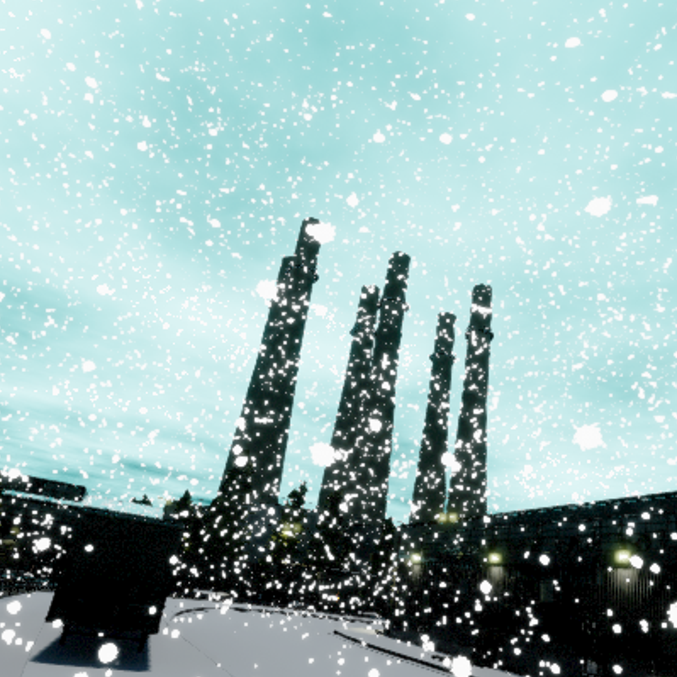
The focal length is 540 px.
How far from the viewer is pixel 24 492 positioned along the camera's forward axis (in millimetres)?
65907

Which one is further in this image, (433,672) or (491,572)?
(491,572)

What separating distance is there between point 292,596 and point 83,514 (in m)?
57.6

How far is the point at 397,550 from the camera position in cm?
3995

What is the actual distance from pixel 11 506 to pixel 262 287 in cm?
7163

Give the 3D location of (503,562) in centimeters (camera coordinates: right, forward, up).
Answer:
(915, 2823, -1244)

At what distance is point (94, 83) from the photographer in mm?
7539

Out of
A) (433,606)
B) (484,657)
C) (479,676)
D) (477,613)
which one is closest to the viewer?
(479,676)

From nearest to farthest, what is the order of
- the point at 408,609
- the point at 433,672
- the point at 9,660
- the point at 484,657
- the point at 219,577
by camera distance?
1. the point at 9,660
2. the point at 433,672
3. the point at 484,657
4. the point at 408,609
5. the point at 219,577

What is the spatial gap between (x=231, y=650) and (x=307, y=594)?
158ft

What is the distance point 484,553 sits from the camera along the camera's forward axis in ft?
98.5

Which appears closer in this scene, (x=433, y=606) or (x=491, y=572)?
(x=491, y=572)

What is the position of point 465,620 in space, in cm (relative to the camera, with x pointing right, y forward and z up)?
(750, 2970, -1649)

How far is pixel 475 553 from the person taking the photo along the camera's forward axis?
30777 mm

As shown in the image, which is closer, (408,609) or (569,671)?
(569,671)

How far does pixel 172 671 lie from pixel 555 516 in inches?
753

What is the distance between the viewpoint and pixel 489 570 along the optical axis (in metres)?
29.1

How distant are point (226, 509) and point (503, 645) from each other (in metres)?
54.9

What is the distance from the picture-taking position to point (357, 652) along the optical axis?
27.4m

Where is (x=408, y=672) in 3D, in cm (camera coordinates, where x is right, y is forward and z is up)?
(310, 2214, -1457)

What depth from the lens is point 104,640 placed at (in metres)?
17.9

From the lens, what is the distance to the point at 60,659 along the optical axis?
45.1 feet

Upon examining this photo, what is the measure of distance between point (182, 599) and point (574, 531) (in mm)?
36827
